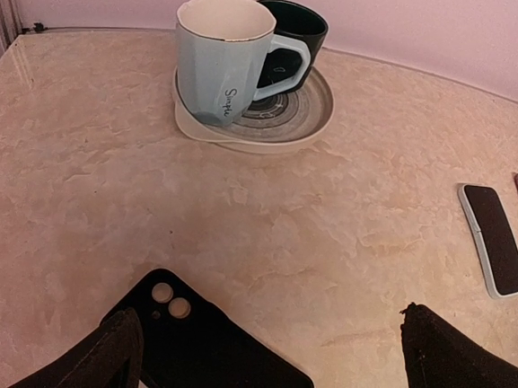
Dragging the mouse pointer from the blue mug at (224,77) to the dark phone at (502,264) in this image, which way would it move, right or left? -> right
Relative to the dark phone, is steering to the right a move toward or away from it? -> toward
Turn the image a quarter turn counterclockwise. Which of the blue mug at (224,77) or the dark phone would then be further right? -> the dark phone
